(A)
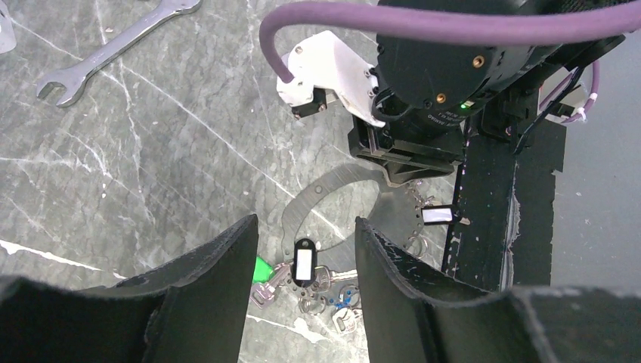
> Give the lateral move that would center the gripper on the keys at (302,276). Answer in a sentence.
The side offset from the fingertips to the keys at (302,276) works out to 1.2cm left.
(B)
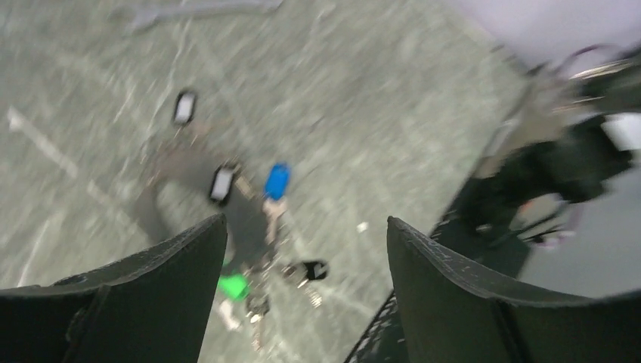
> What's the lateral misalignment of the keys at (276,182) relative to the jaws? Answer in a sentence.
Taken left-right from the claw, the keys at (276,182) is located 4.4cm left.
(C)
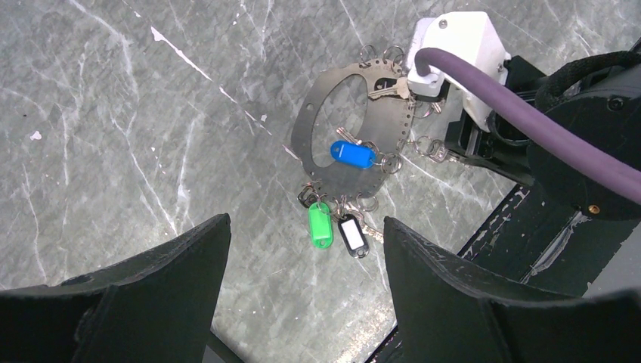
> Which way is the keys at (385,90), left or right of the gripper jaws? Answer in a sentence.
To center on the keys at (385,90), the arm must translate right.
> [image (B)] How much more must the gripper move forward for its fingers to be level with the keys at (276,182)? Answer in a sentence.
The approach depth from the fingertips to the keys at (276,182) is about 15.7cm.
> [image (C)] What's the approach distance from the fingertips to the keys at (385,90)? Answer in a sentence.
The remaining forward travel before the fingers are even with the keys at (385,90) is 23.0cm.
